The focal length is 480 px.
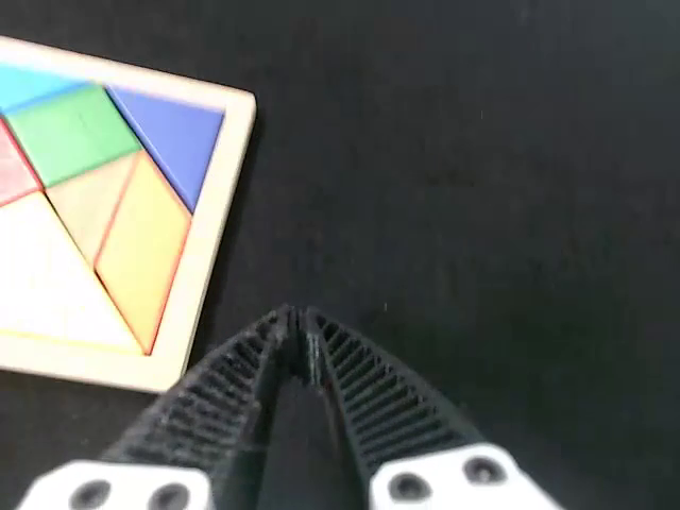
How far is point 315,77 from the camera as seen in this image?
0.710ft

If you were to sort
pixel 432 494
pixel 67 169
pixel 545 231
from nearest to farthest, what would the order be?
pixel 432 494
pixel 67 169
pixel 545 231

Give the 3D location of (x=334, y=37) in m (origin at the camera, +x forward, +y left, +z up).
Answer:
(0.228, 0.000, 0.098)

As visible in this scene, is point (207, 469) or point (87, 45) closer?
point (207, 469)

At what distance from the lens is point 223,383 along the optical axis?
9.7cm

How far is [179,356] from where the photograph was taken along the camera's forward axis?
0.503 feet

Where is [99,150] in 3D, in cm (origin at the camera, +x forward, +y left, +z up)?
(18.1, 8.8, 3.6)

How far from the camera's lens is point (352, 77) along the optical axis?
0.723 feet

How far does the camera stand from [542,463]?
0.552 ft

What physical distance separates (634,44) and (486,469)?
0.929ft

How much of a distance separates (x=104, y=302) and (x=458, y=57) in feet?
0.634

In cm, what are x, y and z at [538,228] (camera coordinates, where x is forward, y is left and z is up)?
(20.7, -8.7, 0.8)

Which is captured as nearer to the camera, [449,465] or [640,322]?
[449,465]

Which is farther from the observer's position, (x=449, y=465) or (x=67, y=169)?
(x=67, y=169)

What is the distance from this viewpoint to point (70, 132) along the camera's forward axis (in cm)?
18.2

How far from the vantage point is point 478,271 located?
0.193 meters

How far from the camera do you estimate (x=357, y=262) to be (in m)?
0.184

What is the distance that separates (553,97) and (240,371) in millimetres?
214

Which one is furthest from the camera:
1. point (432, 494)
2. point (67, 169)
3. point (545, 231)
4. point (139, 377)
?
point (545, 231)

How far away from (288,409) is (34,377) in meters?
0.079

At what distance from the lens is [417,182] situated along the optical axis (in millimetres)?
204

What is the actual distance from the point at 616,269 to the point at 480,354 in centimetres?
7.8

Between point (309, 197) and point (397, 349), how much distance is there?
68 millimetres
